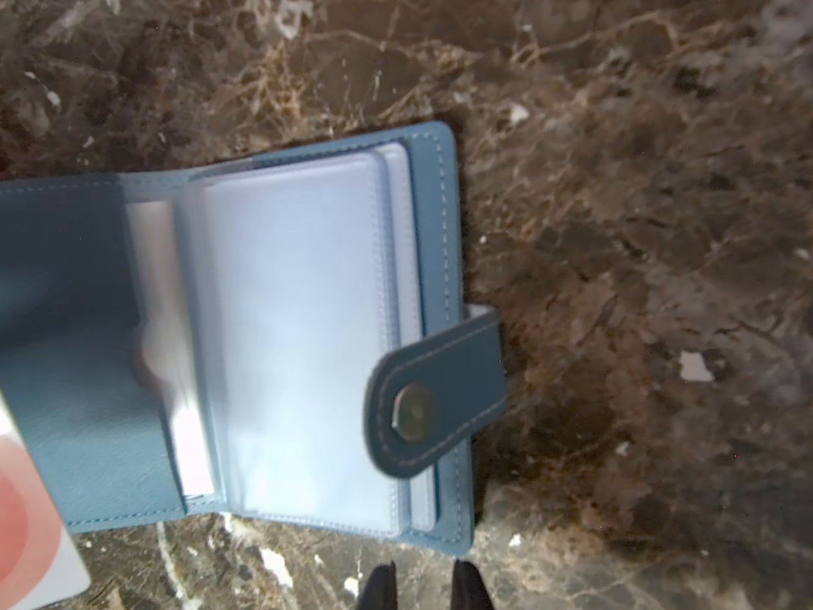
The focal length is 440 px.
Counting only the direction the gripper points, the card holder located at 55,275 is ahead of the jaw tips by 6.3 cm.
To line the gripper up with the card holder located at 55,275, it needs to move 10.5 cm left.
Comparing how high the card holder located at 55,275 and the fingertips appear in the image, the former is higher.
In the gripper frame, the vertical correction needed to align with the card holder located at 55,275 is 4.4 cm up.
